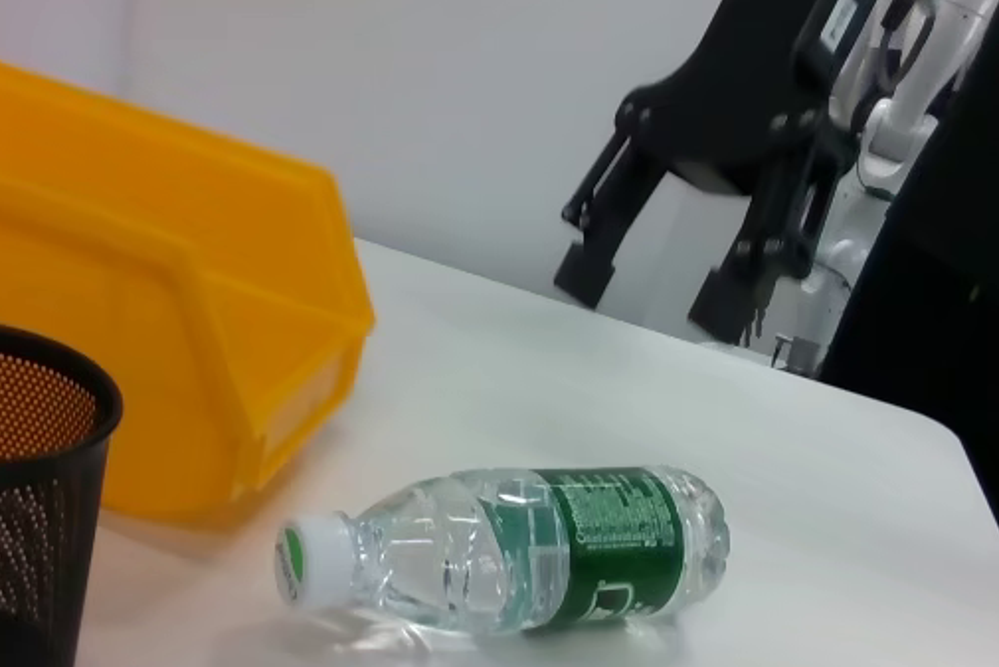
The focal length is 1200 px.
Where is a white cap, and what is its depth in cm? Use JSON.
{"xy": [315, 557], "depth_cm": 39.7}
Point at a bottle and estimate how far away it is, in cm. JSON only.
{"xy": [487, 549], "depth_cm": 42.0}
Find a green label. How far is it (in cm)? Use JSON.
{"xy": [620, 513], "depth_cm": 44.6}
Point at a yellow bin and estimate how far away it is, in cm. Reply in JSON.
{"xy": [20, 200], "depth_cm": 40.9}
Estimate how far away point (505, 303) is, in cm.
79.6
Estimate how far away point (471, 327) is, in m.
0.743
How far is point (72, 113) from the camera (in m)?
0.537
